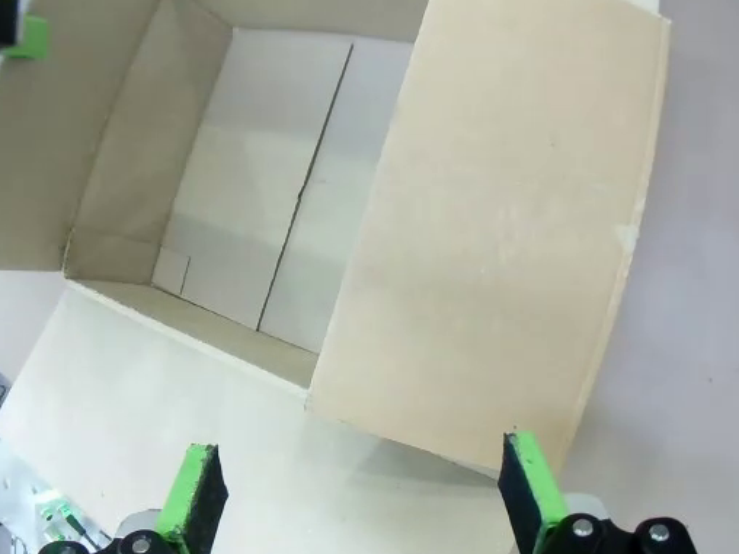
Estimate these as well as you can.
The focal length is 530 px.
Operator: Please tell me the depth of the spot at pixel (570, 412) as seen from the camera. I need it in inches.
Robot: 8.7
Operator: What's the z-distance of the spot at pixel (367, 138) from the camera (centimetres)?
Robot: 37.8
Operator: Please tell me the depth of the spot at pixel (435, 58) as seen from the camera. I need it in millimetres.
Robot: 221
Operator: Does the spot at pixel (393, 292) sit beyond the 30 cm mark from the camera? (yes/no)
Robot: No.
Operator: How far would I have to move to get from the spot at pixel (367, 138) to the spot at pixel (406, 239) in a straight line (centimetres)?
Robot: 17.8
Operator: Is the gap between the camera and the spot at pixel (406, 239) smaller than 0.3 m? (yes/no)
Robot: Yes.
